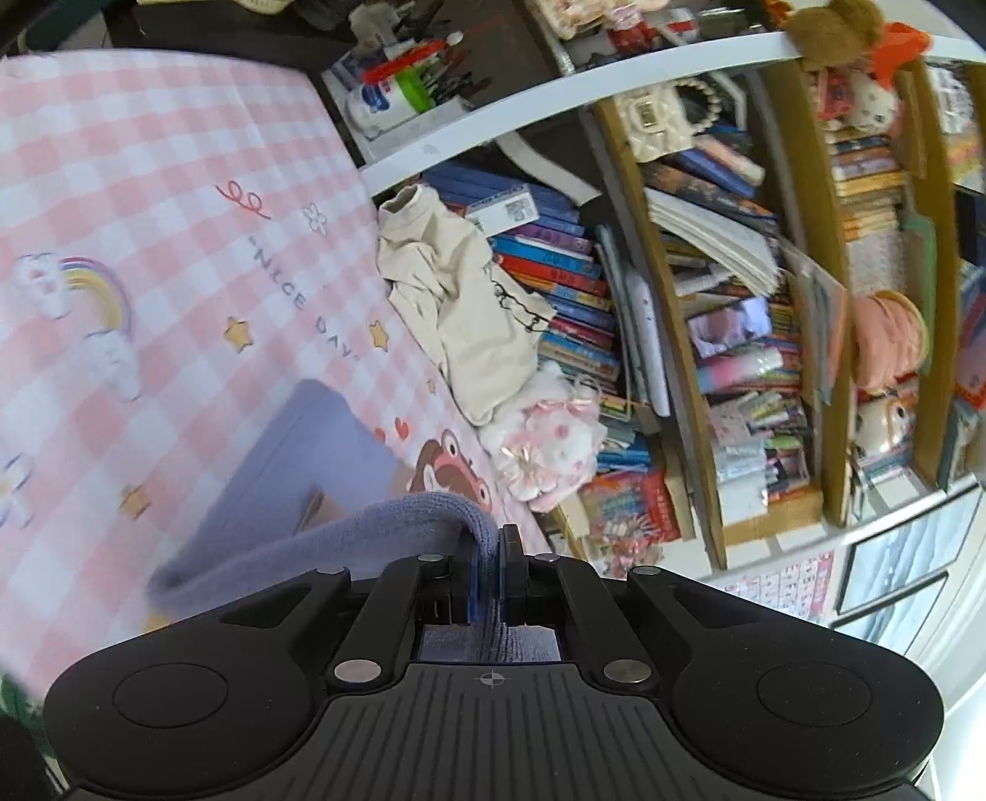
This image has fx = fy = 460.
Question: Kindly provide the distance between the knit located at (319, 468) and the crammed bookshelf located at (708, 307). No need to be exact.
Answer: 0.61 m

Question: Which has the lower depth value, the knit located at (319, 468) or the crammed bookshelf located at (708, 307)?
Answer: the knit

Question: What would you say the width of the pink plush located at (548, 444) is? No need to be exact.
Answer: 0.19 m

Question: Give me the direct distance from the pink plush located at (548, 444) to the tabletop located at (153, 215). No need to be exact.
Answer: 0.55 m

